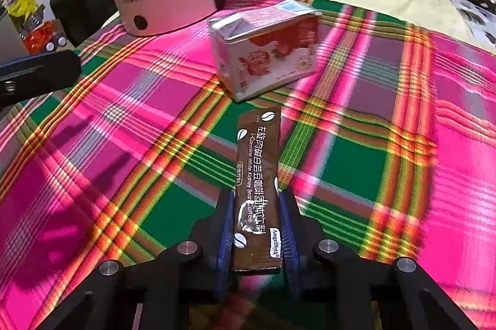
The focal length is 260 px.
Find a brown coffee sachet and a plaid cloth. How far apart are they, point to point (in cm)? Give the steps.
Brown coffee sachet: at (259, 150), depth ≈ 13.6 cm
Plaid cloth: at (469, 171), depth ≈ 13.0 cm
Gap across the image ≈ 14.7 cm
Depth gap = 13.6 - 13.0 = 0.6 cm
Total distance = sqrt(gap across the image^2 + depth gap^2) = sqrt(14.7^2 + 0.6^2) = 14.7 cm
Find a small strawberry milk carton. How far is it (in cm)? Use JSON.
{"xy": [267, 45], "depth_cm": 16.6}
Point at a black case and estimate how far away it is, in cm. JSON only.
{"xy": [86, 3], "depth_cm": 64.4}
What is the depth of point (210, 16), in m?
0.29
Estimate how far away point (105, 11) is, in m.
0.70
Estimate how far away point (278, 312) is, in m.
0.10
